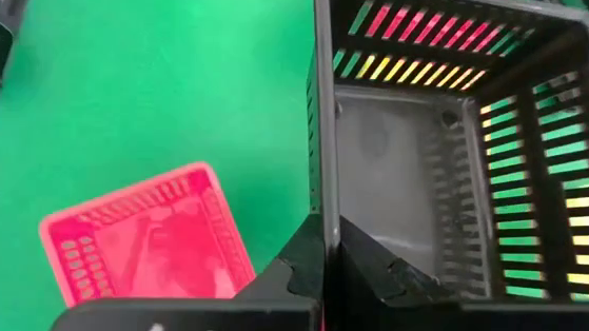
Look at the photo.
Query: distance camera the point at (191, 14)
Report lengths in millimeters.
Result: It's roughly 305 millimetres from the lens.
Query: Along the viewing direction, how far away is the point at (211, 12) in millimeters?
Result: Roughly 310 millimetres from the viewpoint.
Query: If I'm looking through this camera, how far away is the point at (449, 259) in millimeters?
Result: It's 165 millimetres away.
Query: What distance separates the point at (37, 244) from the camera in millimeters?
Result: Close to 253 millimetres.
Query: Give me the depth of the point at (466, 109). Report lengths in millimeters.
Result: About 187 millimetres.
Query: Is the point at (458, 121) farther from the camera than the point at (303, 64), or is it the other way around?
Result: Farther: the point at (303, 64)
